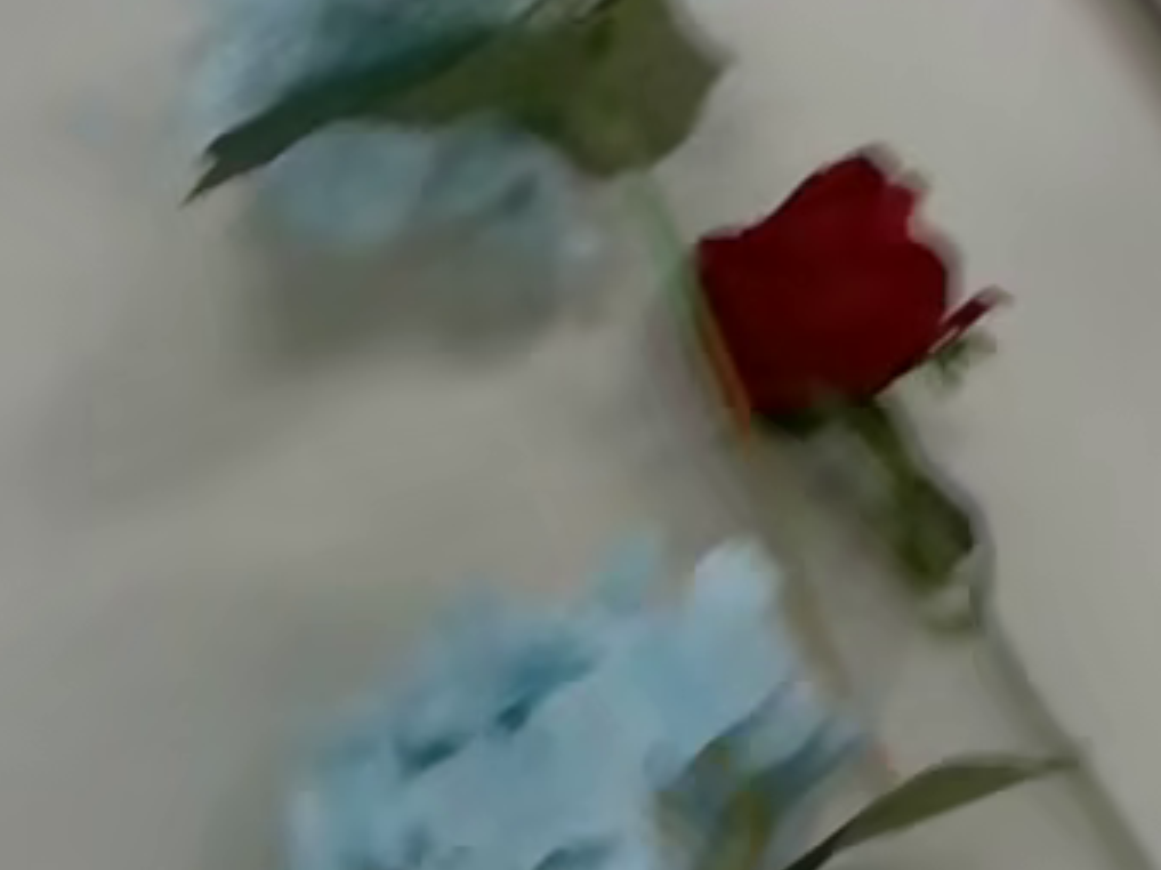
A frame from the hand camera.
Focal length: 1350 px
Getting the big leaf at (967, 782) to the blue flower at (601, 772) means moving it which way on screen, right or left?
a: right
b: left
b
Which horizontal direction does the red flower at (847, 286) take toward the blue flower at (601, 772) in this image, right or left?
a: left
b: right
a
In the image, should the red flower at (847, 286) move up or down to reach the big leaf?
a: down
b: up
a
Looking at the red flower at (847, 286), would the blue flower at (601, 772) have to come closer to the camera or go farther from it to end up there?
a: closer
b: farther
b
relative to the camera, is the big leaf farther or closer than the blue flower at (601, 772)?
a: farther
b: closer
a
